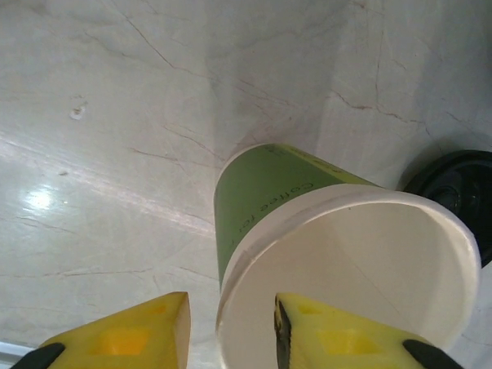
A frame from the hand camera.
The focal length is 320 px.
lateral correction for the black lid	right
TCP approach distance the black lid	122 mm
